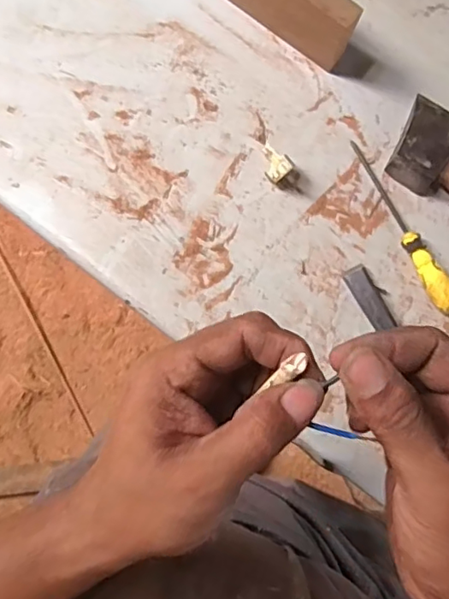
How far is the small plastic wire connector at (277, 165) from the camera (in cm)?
62.0
